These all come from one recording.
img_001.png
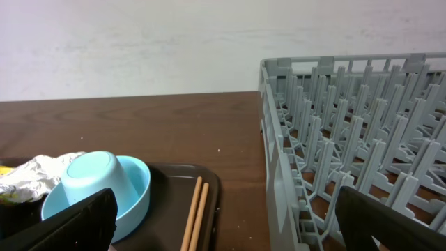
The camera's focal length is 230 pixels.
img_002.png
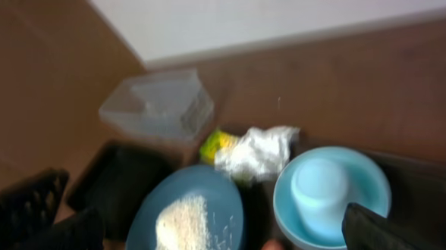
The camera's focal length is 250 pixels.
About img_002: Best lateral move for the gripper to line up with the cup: right.
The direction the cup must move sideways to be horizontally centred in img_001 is right.
